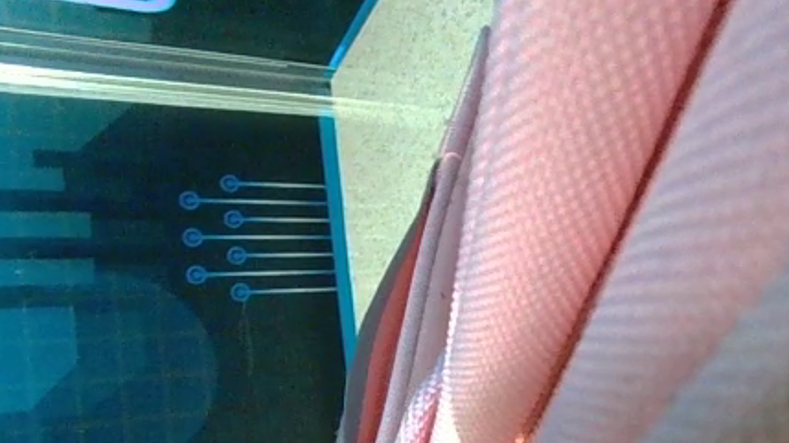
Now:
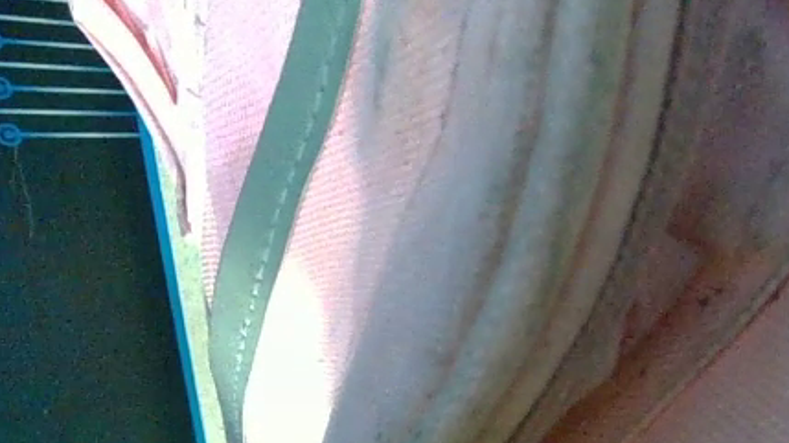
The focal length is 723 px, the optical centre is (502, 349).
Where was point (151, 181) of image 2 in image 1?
[345, 327]
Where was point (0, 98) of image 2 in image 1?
[237, 263]
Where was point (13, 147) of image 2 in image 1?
[243, 302]
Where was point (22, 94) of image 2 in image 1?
[254, 260]
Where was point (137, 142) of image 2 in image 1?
[335, 295]
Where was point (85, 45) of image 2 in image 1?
[301, 219]
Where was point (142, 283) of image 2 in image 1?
[331, 415]
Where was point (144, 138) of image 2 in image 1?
[341, 293]
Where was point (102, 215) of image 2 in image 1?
[303, 357]
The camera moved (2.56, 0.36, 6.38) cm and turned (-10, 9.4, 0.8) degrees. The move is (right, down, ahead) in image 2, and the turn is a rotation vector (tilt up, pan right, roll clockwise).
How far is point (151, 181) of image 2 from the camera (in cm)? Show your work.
In image 1: (345, 327)
Lens distortion: small
Corrected for the turn = (345, 327) rotated by (10, -9.4, -0.8) degrees = (209, 197)
Shift in x = 209 - 151 = 58 px
Pixels from centre = 209 - 502 = -293 px
Depth = (focal length · move right - pixels from centre · move ahead) / shift = (723 · 2.56 - (-293) · 6.38) / 58 = (1850.88 - (-1869.34)) / 58 = 3720.22 / 58 = 64.1 cm
